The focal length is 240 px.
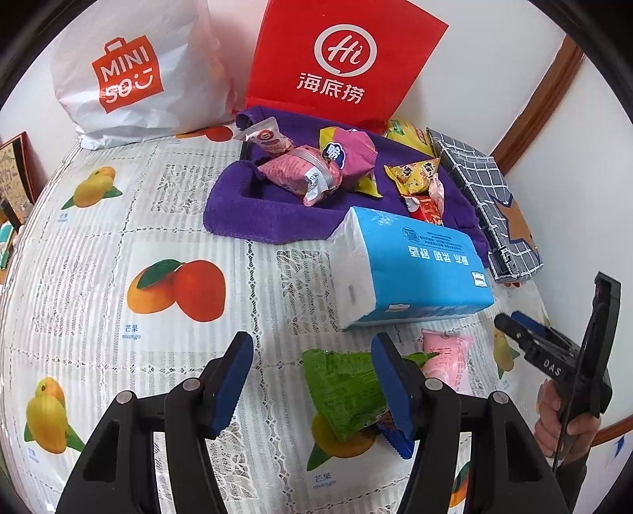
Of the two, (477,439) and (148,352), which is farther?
(148,352)

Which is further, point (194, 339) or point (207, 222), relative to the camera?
point (207, 222)

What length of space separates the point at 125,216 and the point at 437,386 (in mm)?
265

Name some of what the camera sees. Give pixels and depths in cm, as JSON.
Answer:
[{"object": "green snack packet", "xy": [348, 391], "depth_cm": 13.4}, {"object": "purple towel", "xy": [253, 213], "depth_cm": 18.7}]

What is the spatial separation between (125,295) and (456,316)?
0.307 m

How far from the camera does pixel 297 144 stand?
304mm

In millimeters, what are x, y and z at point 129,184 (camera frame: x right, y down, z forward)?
(-198, -99, 195)

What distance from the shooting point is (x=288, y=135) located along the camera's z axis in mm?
305

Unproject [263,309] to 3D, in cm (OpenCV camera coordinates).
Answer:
(-3.7, 2.6, 18.2)

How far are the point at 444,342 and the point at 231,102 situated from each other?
405 mm

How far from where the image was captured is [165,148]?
9.27 inches

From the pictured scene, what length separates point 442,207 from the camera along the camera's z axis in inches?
11.31

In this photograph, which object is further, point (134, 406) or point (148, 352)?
point (148, 352)

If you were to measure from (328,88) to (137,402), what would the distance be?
1.244ft

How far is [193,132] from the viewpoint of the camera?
0.266 meters

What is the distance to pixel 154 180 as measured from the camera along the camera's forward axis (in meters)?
0.208

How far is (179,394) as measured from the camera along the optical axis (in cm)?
6.6

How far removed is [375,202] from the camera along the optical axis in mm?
282
